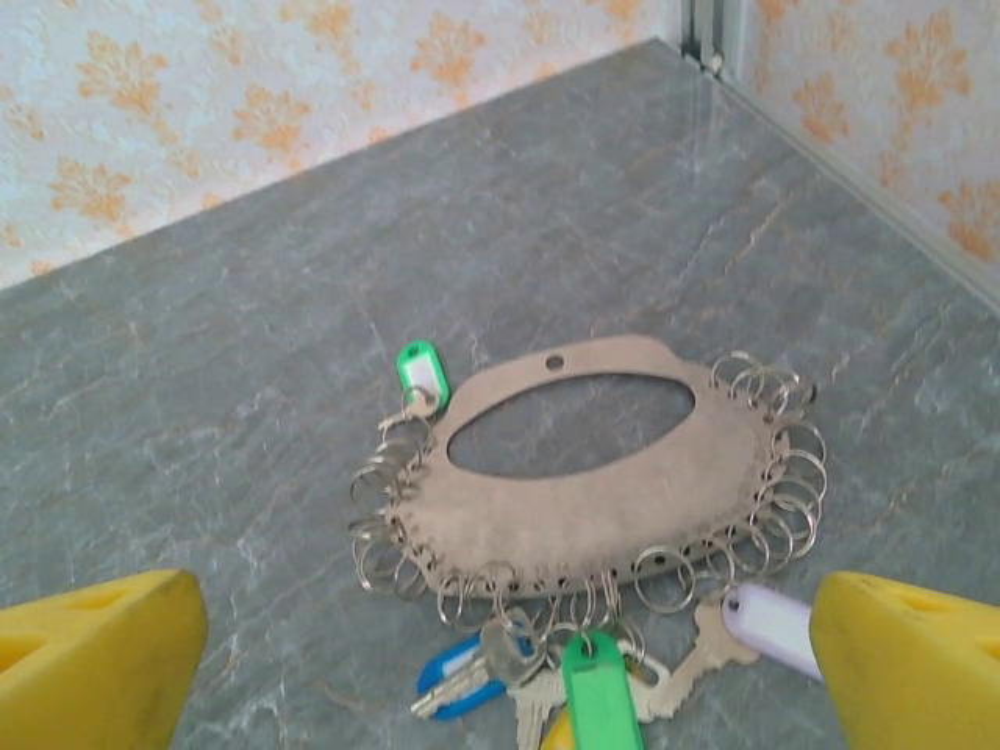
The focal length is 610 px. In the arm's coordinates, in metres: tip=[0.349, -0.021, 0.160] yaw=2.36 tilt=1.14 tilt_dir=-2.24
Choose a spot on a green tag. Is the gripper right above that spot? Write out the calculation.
Green tag: pixel (599, 694)
Going straight down, the gripper lands at: (609, 731)
Error right in the image ≈ -0.003 m
Error up in the image ≈ 0.011 m
Image right, in the arm's axes = (cos(yaw), sin(yaw)) = (cos(2.36), sin(2.36)) = (-0.710, 0.704)
Image up, in the arm's axes = (-sin(yaw), cos(yaw)) = (-0.704, -0.710)
Move = error right * image right + error up * image up = -0.003 * (-0.710, 0.704) + 0.011 * (-0.704, -0.710) = (-0.006, -0.010) m
Target = tip + move = (0.349, -0.021) + (-0.006, -0.010) = (0.343, -0.031) m
Distance to move = sqrt((-0.006)^2 + (-0.010)^2) = 0.012 m
Lined up (within 0.02 m)? 0.012 < 0.02, so yes
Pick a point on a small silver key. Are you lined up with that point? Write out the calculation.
Small silver key: pixel (502, 660)
Going straight down, the gripper lands at: (609, 731)
Error right in the image ≈ -0.039 m
Error up in the image ≈ 0.026 m
Image right, in the arm's axes = (cos(yaw), sin(yaw)) = (cos(2.36), sin(2.36)) = (-0.710, 0.704)
Image up, in the arm's axes = (-sin(yaw), cos(yaw)) = (-0.704, -0.710)
Move = error right * image right + error up * image up = -0.039 * (-0.710, 0.704) + 0.026 * (-0.704, -0.710) = (0.009, -0.046) m
Target = tip + move = (0.349, -0.021) + (0.009, -0.046) = (0.358, -0.067) m
Distance to move = sqrt(0.009^2 + (-0.046)^2) = 0.047 m
Lined up (within 0.02 m)? 0.047 >= 0.02, so no
